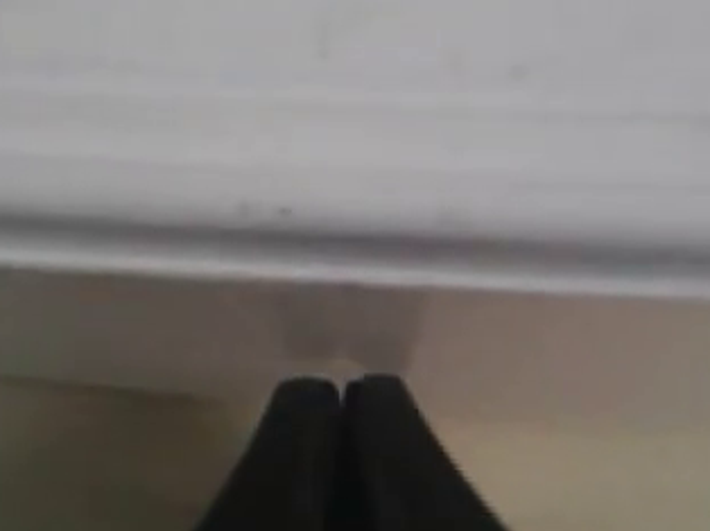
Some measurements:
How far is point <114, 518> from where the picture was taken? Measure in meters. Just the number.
0.15
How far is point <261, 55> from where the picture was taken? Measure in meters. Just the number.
0.10
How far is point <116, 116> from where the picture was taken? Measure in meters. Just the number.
0.09
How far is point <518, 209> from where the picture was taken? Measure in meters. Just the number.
0.09
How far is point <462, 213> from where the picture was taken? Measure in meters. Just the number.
0.09
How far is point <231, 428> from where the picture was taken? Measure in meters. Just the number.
0.15
